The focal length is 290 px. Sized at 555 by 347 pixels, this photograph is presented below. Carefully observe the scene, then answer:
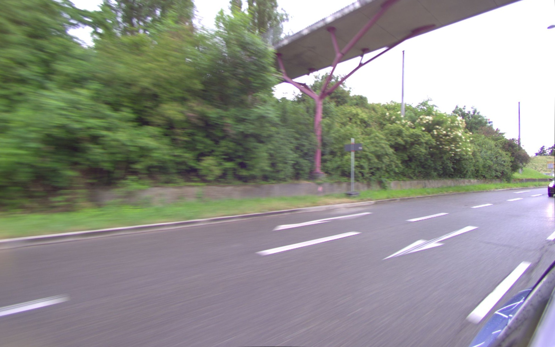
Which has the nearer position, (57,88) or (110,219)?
(110,219)

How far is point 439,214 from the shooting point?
33.9 ft

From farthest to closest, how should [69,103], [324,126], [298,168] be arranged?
[324,126], [298,168], [69,103]

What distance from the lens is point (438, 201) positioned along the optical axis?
15.1 m

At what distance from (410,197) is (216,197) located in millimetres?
11041

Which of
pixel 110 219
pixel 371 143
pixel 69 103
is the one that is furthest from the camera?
pixel 371 143

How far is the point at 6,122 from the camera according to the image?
342 inches

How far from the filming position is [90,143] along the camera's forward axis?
29.5 ft

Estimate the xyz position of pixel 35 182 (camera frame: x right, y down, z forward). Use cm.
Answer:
(-706, 35, 848)

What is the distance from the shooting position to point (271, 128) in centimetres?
1290

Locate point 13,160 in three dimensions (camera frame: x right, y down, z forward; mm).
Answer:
(-6596, -235, 7278)

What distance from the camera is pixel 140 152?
9170 millimetres

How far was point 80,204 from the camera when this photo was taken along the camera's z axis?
7975 mm

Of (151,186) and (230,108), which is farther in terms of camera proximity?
(230,108)

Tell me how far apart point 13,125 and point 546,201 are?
76.1ft

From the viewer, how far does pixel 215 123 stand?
11764 mm

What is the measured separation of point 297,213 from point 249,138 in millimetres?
3804

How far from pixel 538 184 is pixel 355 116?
27.1 meters

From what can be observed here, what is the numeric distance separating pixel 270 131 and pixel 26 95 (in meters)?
8.47

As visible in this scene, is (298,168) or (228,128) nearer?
(228,128)

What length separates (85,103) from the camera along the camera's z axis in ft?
27.0

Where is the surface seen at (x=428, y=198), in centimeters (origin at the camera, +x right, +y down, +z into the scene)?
(903, 157, 1670)

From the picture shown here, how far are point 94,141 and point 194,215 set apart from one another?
3791 millimetres
